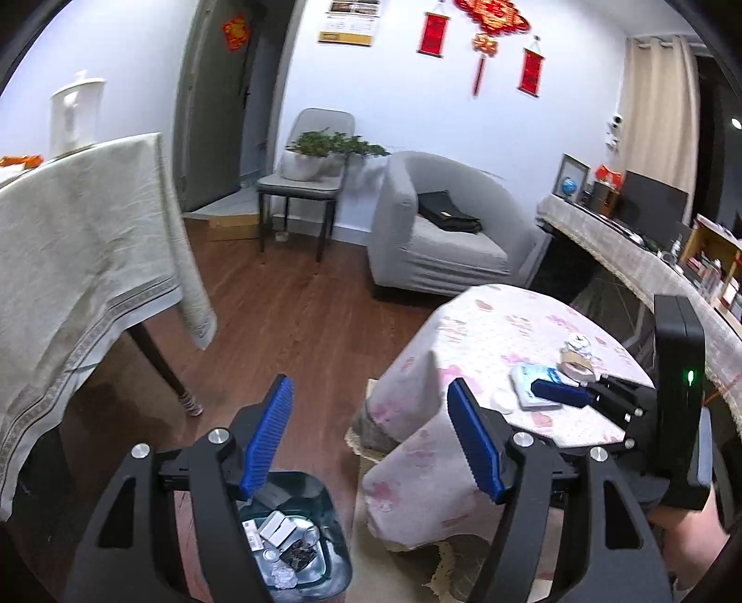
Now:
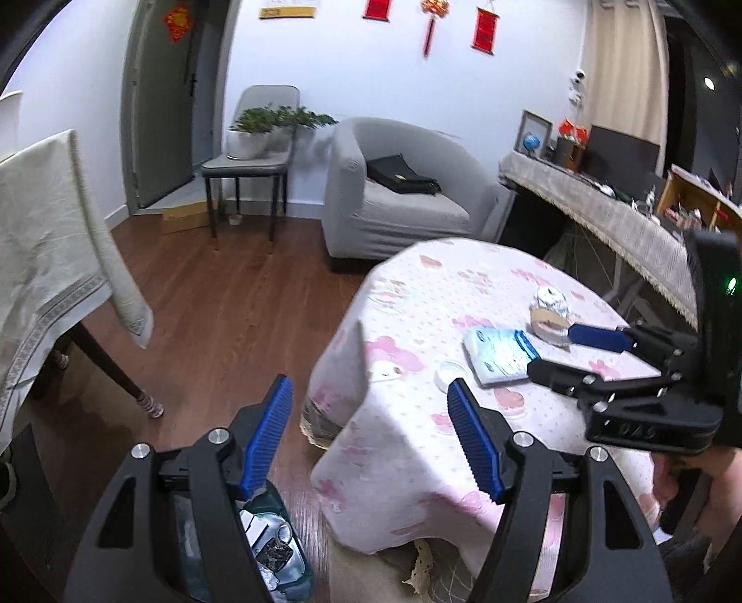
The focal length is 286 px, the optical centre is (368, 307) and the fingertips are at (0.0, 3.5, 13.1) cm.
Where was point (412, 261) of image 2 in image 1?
[470, 304]
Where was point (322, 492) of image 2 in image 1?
[372, 494]
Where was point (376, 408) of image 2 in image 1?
[448, 419]
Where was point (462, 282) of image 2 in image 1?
[508, 325]
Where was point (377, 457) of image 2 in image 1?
[442, 458]
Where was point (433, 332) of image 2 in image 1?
[488, 365]
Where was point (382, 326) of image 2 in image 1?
[451, 357]
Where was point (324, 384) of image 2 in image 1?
[388, 401]
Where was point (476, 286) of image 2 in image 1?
[519, 329]
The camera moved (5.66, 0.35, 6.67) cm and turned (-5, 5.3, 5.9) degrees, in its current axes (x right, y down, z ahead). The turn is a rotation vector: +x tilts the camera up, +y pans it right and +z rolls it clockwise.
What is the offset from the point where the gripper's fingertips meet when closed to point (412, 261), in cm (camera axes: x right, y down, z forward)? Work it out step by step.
In image 1: (470, 304)
Lens distortion: too large to triangulate
Depth by eye ≈ 36.3 cm
Right of the camera = (x - centre x) · depth / focal length = (412 - 368) · 36.3 / 286 = 5.6 cm
Down from the camera = (y - centre y) · depth / focal length = (261 - 307) · 36.3 / 286 = -5.8 cm
Offset = (right, down, depth) - fingertips = (5.6, -5.8, 36.3) - (0.0, 3.5, 13.1) = (5.6, -9.3, 23.2) cm
Between the fingers? no
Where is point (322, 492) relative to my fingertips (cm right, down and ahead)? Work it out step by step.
In image 1: (372, 494)
Lens distortion: too large to triangulate
Depth by eye ≈ 29.8 cm
Right of the camera ≈ -5.8 cm
Down from the camera ≈ 23.0 cm
Offset = (right, down, depth) - fingertips = (-5.8, 23.0, 29.8) - (0.0, 3.5, 13.1) = (-5.8, 19.5, 16.7) cm
Between the fingers? no
